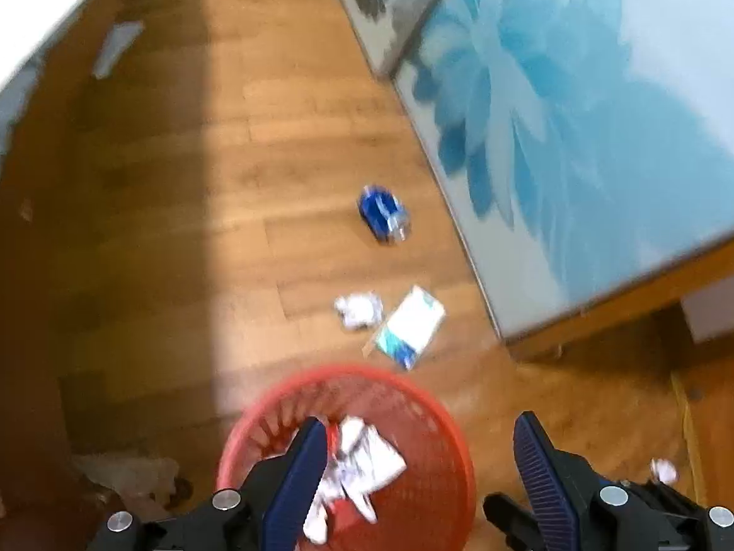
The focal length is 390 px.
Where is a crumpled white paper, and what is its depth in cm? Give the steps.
Position in the image: (359, 309)
Endpoints: (337, 313), (383, 309)
Size in pixels = sqrt((383 - 337)**2 + (313 - 309)**2) = 46 px
True size ~ 8.2 cm
Distance from the camera = focal length * true size / size in pixels = 390 * 8.2 / 46 = 69.5 cm
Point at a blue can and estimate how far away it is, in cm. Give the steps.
Position in the image: (384, 214)
Endpoints: (366, 186), (402, 240)
Size in pixels = sqrt((402 - 366)**2 + (240 - 186)**2) = 65 px
True size ~ 12.8 cm
Distance from the camera = focal length * true size / size in pixels = 390 * 12.8 / 65 = 76.8 cm
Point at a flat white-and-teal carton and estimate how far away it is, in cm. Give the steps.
Position in the image: (409, 327)
Endpoints: (392, 313), (430, 341)
Size in pixels = sqrt((430 - 392)**2 + (341 - 313)**2) = 47 px
True size ~ 8.9 cm
Distance from the camera = focal length * true size / size in pixels = 390 * 8.9 / 47 = 73.9 cm
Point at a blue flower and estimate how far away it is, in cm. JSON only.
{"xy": [608, 116], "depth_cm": 43.6}
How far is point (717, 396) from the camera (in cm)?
89.9
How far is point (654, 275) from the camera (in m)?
0.458
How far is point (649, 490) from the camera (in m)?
0.195
